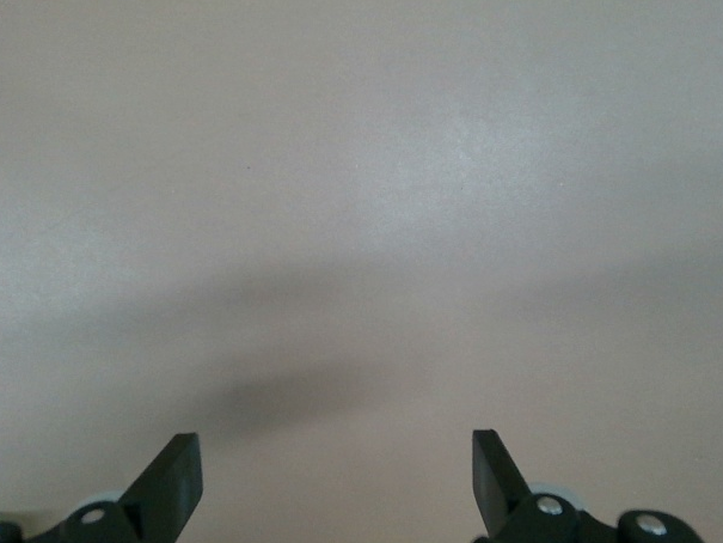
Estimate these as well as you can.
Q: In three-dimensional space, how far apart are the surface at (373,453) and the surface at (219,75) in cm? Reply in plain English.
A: About 32.0 centimeters, straight-line.
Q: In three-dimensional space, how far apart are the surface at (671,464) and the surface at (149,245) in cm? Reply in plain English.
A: About 46.4 centimeters, straight-line.
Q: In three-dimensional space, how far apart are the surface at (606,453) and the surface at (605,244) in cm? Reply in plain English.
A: About 17.6 centimeters, straight-line.
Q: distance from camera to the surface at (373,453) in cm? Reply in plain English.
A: Roughly 37.9 centimeters.
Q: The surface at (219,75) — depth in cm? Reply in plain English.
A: 34.6 centimeters from the camera.
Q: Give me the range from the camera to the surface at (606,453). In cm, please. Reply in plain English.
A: Around 38.3 centimeters.
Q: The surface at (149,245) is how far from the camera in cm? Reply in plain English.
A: Somewhere near 35.8 centimeters.
